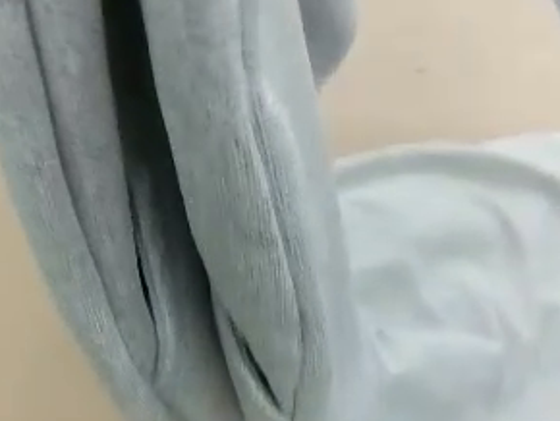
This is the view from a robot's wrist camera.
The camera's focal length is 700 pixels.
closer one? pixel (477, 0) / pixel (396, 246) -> Pixel (396, 246).
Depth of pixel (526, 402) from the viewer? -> Approx. 0.431 metres.
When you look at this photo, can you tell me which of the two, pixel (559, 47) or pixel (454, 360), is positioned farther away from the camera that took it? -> Pixel (559, 47).
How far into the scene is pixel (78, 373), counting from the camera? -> Approx. 0.405 metres.
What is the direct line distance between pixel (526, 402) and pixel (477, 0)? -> Approx. 0.403 metres.
